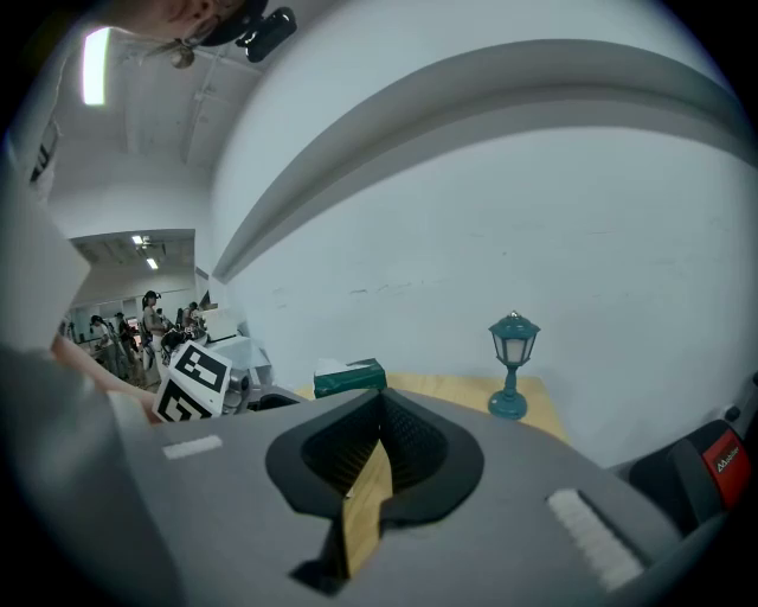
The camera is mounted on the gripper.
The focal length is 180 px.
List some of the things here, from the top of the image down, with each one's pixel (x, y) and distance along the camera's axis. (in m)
- teal lantern lamp: [514, 336], 0.224 m
- green tissue box: [372, 376], 0.360 m

